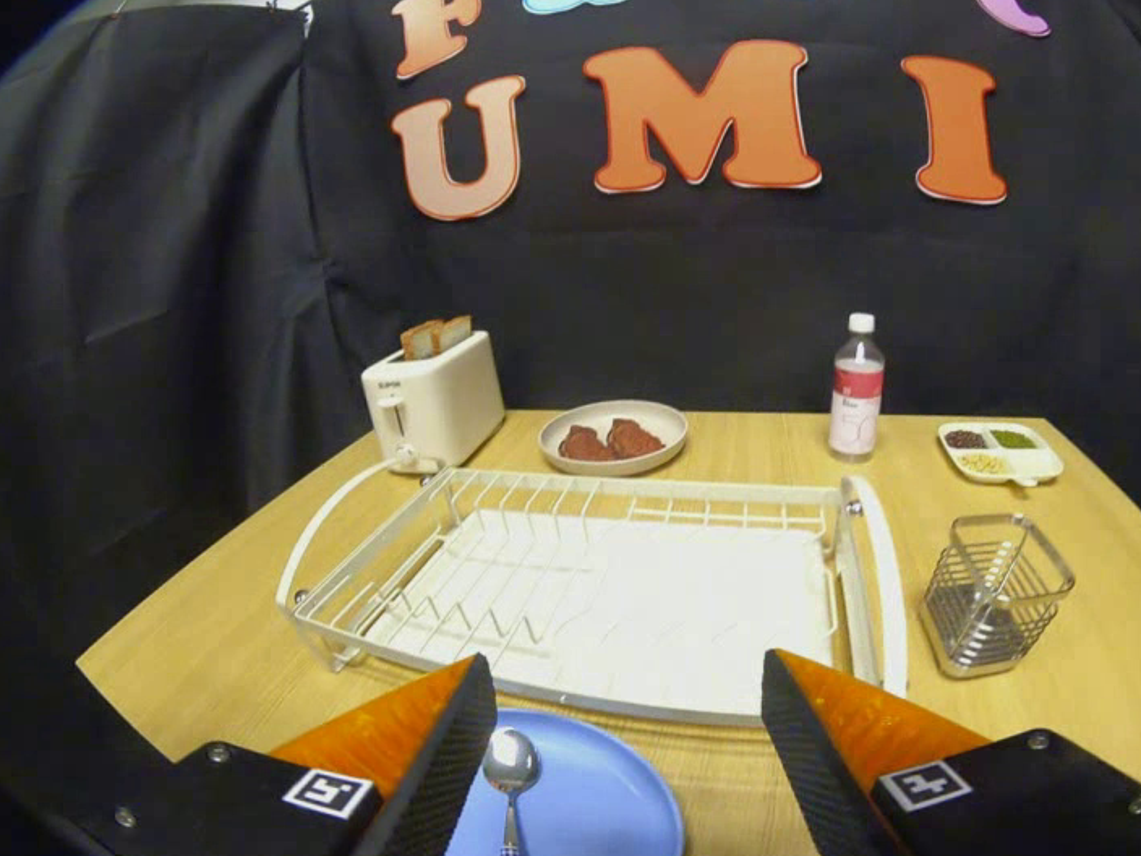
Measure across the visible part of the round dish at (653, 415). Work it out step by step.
Real size: about 19.1 cm
Opposite edges: (538, 437), (686, 437)
Size in the image = 686 - 538 = 148 px
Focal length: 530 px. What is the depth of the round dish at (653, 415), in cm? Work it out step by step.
Depth = focal length * real size / size in the image = 530 * 19.1 / 148 = 68.4 cm
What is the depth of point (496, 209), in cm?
77.7
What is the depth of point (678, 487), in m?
0.44
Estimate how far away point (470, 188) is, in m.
0.77
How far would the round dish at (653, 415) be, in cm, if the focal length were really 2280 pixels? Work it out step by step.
Depth = focal length * real size / size in the image = 2280 * 19.1 / 148 = 294.2 cm
